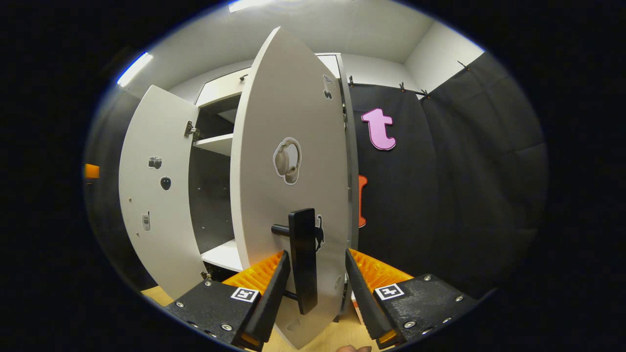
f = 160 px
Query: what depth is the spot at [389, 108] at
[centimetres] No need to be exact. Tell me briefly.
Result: The spot at [389, 108] has a depth from the camera of 83 cm.
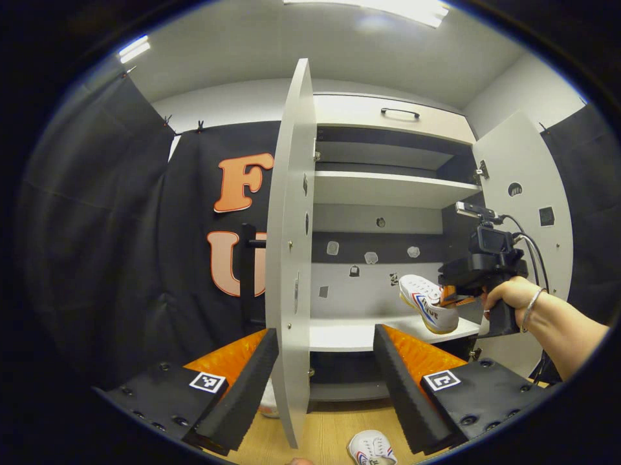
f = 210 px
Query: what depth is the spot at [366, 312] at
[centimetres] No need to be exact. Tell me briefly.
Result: The spot at [366, 312] has a depth from the camera of 71 cm.
